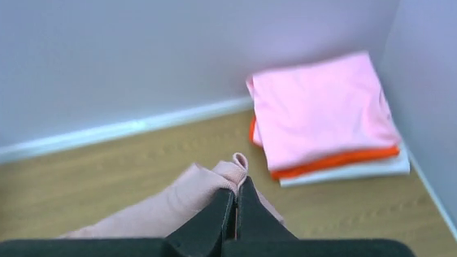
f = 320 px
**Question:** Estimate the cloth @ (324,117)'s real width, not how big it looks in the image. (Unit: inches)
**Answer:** roughly 9.8 in

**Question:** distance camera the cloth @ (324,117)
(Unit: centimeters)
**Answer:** roughly 57.3 cm

